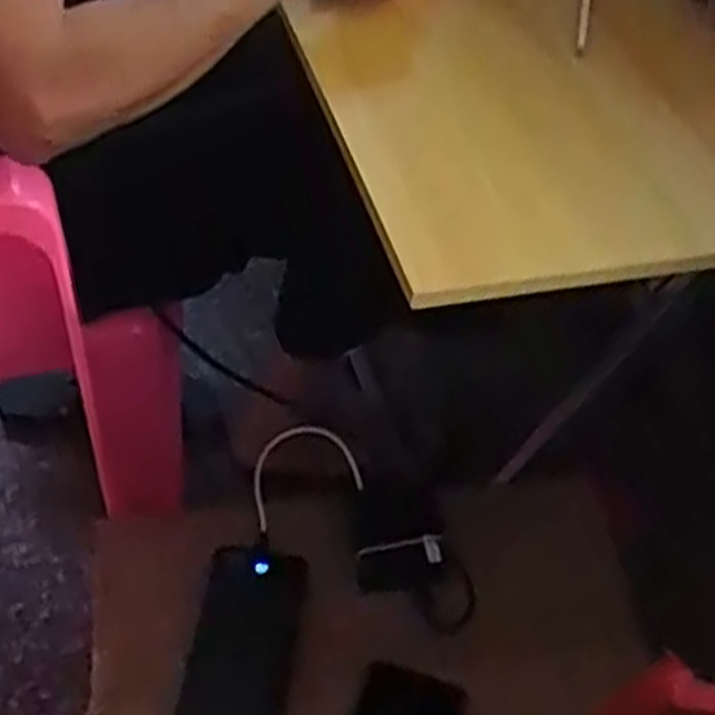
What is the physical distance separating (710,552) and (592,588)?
0.266 m

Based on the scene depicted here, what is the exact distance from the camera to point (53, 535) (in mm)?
1071

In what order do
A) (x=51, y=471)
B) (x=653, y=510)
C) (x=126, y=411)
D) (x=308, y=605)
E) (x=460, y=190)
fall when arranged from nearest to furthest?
(x=460, y=190) < (x=308, y=605) < (x=126, y=411) < (x=653, y=510) < (x=51, y=471)

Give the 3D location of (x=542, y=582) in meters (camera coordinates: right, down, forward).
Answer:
(0.144, 0.175, 0.816)

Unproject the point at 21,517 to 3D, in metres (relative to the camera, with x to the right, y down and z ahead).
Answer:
(-0.348, 0.166, 1.093)

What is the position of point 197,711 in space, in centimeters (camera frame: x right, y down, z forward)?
(-11.4, 25.2, 75.7)

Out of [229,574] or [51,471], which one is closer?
[229,574]

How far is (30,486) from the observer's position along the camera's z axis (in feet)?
3.681

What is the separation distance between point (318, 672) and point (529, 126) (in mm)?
429

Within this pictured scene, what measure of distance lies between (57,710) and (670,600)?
1.969 feet

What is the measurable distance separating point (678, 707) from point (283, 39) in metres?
0.522

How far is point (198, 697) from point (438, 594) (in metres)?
0.194

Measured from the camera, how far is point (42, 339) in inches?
30.49

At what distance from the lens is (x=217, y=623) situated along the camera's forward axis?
79.7 cm

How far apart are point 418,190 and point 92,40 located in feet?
0.784

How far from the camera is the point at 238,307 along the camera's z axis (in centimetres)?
103.4

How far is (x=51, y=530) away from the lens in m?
1.076

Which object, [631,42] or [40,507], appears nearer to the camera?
[631,42]

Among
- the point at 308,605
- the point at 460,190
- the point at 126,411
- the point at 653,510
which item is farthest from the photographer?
the point at 653,510

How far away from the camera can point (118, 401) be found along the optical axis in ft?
2.883

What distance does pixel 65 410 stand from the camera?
1.172 meters

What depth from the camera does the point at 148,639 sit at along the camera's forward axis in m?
0.790
